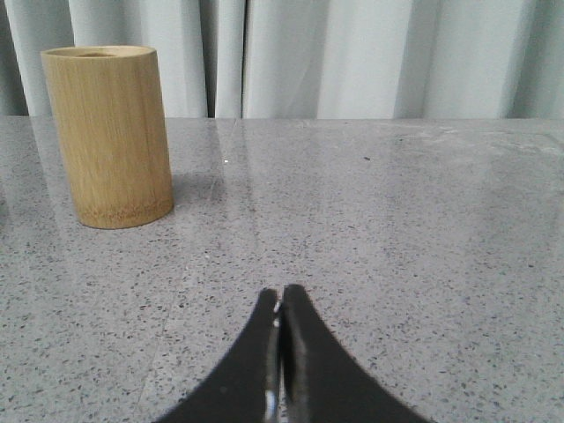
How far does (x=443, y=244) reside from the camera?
1.065 ft

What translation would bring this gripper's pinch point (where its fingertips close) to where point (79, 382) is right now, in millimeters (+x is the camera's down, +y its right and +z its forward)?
(53, -96, 88)

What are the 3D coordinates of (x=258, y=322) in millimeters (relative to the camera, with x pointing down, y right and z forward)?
(26, -4, 93)

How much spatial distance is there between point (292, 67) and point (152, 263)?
0.46m

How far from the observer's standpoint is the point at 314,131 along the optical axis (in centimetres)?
60.5

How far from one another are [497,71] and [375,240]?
47.3 cm

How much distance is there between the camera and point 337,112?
702 millimetres

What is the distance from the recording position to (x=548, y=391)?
0.663 ft

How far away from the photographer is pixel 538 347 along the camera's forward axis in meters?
0.23

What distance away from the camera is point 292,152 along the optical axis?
525mm

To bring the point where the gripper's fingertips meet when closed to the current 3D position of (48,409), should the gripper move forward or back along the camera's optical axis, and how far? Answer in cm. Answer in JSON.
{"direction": "forward", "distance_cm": 7.4}

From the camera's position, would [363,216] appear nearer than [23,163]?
Yes

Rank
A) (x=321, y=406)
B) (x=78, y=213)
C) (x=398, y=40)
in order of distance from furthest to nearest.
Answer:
(x=398, y=40) > (x=78, y=213) > (x=321, y=406)

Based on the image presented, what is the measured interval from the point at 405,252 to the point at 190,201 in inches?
7.47

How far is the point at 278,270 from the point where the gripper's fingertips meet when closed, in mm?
174

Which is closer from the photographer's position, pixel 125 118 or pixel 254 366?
pixel 254 366

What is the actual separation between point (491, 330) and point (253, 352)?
20.5cm

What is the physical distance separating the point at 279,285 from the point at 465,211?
7.64 inches

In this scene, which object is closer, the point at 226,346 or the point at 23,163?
the point at 226,346

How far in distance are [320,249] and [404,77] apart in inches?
17.06

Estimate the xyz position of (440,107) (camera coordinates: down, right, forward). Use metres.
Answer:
(-0.152, 0.260, 0.705)

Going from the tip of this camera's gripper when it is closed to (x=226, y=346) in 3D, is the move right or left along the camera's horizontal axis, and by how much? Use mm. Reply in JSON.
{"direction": "left", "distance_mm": 31}

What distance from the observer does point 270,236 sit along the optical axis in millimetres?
332

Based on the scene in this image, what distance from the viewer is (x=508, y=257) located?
1.012ft

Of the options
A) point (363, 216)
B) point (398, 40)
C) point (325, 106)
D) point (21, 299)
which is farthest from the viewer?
point (325, 106)

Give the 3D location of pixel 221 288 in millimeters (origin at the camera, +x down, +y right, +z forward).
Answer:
(55, -36, 272)

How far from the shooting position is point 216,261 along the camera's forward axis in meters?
0.30
